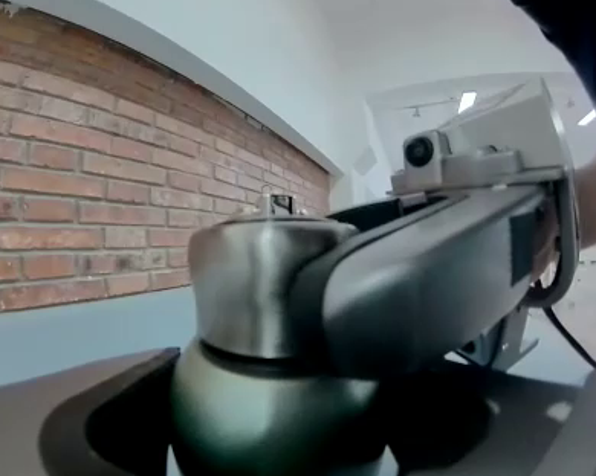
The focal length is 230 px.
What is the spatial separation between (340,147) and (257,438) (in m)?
1.769

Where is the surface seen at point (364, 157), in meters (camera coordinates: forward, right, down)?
(1.734, 0.522, -0.625)

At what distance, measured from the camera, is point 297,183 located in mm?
1291

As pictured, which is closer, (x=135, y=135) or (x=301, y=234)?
(x=301, y=234)

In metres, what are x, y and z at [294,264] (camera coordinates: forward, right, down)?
(0.071, -0.001, 0.008)

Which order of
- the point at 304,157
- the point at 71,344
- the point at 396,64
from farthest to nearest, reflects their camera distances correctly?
the point at 396,64 → the point at 304,157 → the point at 71,344

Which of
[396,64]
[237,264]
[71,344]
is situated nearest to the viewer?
[237,264]

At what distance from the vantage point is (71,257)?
35.5 cm

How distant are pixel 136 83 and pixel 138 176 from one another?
26.9 centimetres

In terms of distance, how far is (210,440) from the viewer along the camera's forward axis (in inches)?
2.52

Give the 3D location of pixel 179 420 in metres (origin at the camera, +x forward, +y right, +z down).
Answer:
(0.072, -0.047, 0.075)

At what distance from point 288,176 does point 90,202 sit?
0.936 metres

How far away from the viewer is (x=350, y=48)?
173.1 centimetres

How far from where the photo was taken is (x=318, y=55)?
138.4cm

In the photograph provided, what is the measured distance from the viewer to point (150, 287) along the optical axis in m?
0.523

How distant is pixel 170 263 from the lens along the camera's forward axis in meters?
0.584

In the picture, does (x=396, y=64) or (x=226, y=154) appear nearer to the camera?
(x=226, y=154)

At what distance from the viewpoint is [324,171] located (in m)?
1.698

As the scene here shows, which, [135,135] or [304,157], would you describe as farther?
[304,157]

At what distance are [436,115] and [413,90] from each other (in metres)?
2.438

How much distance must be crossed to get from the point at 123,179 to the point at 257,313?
593 mm

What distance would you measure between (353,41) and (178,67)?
1.940 meters

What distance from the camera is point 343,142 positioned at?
5.578 ft
